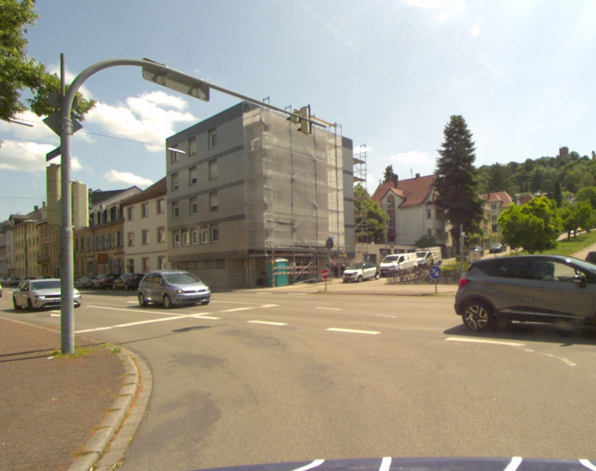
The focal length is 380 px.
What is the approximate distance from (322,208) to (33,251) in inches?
2862

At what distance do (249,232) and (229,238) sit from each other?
305 cm

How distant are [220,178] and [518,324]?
3114 cm

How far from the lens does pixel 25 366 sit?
7888 mm

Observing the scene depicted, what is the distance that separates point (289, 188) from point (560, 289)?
28748 millimetres

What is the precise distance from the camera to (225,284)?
3518 centimetres

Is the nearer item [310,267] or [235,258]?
[310,267]

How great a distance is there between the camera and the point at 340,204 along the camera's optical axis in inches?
1396

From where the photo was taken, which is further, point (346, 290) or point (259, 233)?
point (259, 233)

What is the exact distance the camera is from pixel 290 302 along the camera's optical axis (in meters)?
18.2

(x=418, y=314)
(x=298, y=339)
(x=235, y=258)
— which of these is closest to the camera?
(x=298, y=339)

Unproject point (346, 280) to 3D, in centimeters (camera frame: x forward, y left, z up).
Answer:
(3116, -409, -366)

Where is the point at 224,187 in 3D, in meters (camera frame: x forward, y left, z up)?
(34.75, 5.64, 3.85)

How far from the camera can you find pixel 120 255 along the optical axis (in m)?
53.5

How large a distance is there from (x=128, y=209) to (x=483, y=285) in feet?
163

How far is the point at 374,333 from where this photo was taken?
8638mm

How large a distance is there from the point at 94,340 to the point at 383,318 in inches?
292

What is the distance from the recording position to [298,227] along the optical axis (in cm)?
3202

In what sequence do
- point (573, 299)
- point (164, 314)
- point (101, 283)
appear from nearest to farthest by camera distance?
point (573, 299), point (164, 314), point (101, 283)

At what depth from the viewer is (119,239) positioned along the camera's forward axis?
5390 cm

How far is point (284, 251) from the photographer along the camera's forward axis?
111ft

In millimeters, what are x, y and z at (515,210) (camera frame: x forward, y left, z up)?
(34014, -21106, 2559)

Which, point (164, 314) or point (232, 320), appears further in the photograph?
point (164, 314)
